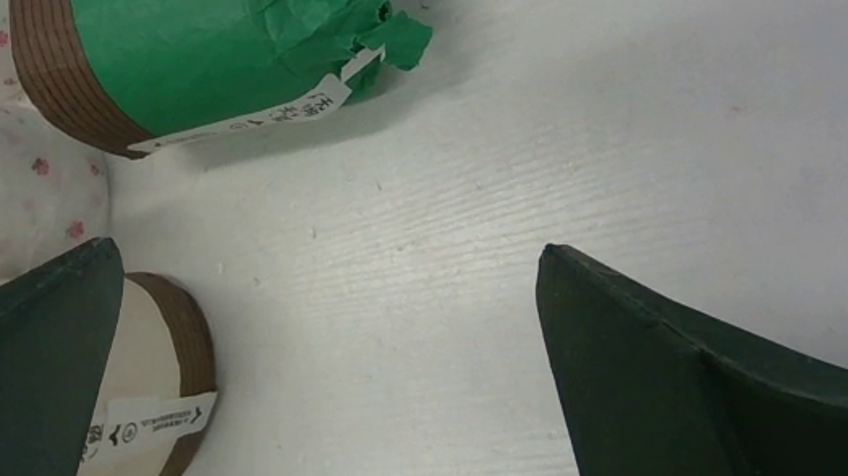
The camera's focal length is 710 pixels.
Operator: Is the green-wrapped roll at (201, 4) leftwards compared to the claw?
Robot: yes
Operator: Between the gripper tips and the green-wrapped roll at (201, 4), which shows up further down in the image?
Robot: the gripper tips
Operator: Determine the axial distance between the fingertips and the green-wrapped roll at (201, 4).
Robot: 12.7cm
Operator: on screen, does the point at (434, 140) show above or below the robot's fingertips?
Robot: above
